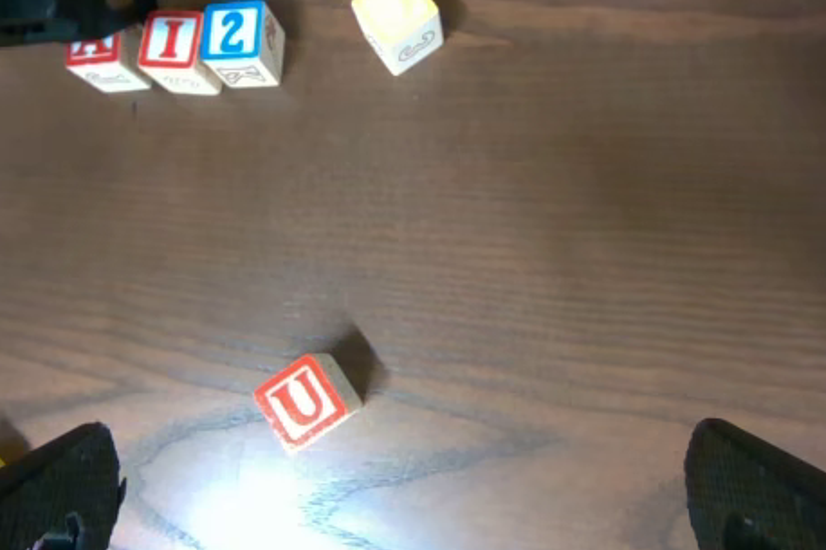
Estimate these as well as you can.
In the image, to point at the white block at (244,38), up or down for the end effector? Answer in a sentence. Answer: The answer is up.
Give the along-axis distance from the fingertip plane to the white block at (244,38). Tell me briefly. Answer: 0.213 metres along the approach axis.
How much left-right adjustment before the fingers are lined up with the white block at (244,38)? Answer in a sentence. Answer: My estimate is 0.070 metres to the left.
